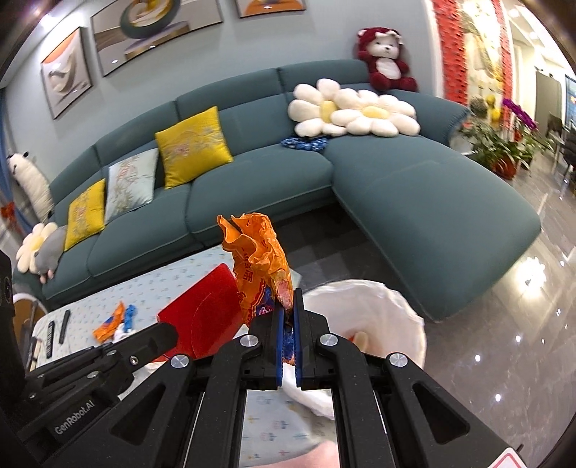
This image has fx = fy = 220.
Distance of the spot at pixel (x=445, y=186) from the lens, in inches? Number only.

25.1

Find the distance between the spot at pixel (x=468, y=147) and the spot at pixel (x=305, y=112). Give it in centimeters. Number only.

122.7

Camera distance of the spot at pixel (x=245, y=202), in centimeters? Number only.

93.3

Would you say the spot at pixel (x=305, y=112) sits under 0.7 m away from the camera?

No

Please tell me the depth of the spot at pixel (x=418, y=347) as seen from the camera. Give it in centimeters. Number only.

29.3

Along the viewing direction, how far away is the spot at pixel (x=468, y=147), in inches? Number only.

45.0

